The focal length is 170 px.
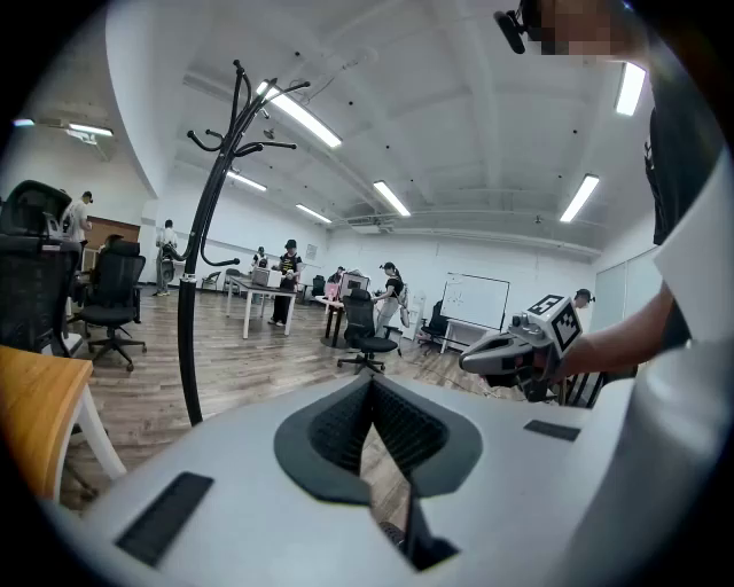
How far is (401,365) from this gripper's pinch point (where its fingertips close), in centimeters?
269.0

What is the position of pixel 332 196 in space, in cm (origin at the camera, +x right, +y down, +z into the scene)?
(-101.4, -276.5, 449.3)

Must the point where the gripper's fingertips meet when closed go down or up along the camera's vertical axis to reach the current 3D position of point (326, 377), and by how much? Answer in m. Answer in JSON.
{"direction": "down", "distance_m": 0.879}

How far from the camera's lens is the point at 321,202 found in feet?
15.633

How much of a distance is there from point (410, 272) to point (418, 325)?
1.453 meters

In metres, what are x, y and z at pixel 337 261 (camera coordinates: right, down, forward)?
(-1.079, -1.140, 6.114)

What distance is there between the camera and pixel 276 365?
5.677 ft

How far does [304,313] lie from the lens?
451.5 cm

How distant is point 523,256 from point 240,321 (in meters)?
6.054

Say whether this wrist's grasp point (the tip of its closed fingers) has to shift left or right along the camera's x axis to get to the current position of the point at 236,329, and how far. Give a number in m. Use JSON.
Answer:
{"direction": "left", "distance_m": 2.051}

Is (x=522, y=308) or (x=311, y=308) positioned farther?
(x=311, y=308)

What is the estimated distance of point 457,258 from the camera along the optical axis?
4032 millimetres

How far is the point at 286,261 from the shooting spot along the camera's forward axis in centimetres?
300.2

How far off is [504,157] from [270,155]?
14.924 feet

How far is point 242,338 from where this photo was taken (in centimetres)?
206.1

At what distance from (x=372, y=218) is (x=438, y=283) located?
2664mm

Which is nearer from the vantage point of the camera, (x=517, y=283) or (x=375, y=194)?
(x=517, y=283)

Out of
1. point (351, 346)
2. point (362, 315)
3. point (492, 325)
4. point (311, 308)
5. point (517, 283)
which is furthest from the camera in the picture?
point (311, 308)

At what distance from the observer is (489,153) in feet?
6.881

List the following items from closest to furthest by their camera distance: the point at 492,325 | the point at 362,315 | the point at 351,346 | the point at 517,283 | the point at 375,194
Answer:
the point at 351,346 → the point at 362,315 → the point at 492,325 → the point at 517,283 → the point at 375,194

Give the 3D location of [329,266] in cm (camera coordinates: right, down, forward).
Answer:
(-141.0, -100.3, 628.6)

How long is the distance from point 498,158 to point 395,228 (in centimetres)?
293.7

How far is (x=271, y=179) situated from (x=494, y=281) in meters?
5.703

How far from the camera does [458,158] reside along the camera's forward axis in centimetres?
247.9

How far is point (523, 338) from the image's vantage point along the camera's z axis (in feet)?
0.673

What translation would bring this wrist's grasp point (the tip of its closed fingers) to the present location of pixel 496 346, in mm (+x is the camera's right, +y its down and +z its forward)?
(204, 35, 131)
